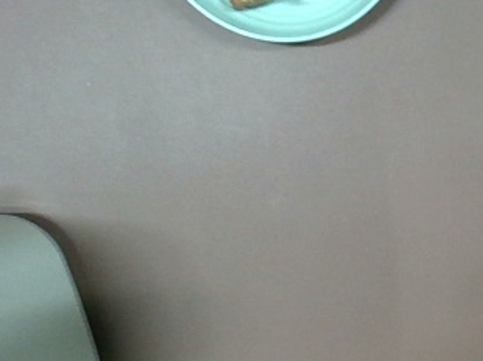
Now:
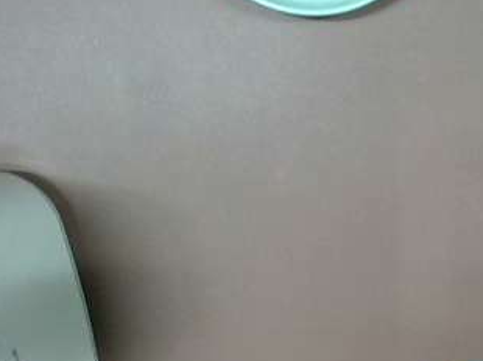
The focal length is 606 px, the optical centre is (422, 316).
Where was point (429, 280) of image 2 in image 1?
[428, 295]
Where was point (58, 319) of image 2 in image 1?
[64, 355]
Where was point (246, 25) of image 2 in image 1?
[231, 56]
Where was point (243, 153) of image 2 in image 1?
[236, 180]
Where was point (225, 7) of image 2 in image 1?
[209, 40]
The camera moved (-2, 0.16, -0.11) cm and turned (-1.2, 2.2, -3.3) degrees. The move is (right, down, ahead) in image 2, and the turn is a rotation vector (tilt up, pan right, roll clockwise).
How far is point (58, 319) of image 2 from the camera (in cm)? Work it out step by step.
Same point in image 1: (64, 355)
Lens distortion: small
Corrected for the turn = (64, 355) rotated by (1.2, -2.2, 3.3) degrees = (31, 321)
Shift in x = 31 - 58 = -27 px
Pixels from centre = 31 - 422 = -391 px
Depth = (focal length * move right - pixels from centre * move ahead) / shift = (606 * (-2) - (-391) * (-0.11)) / (-27) = (-1212 - 43.01) / (-27) = -1255.01 / (-27) = 46.5 cm
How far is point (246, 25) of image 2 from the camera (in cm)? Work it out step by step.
Same point in image 1: (231, 56)
Lens distortion: small
Corrected for the turn = (231, 56) rotated by (1.2, -2.2, 3.3) degrees = (219, 26)
Shift in x = 219 - 246 = -27 px
Pixels from centre = 219 - 422 = -203 px
Depth = (focal length * move right - pixels from centre * move ahead) / shift = (606 * (-2) - (-203) * (-0.11)) / (-27) = (-1212 - 22.33) / (-27) = -1234.33 / (-27) = 45.7 cm
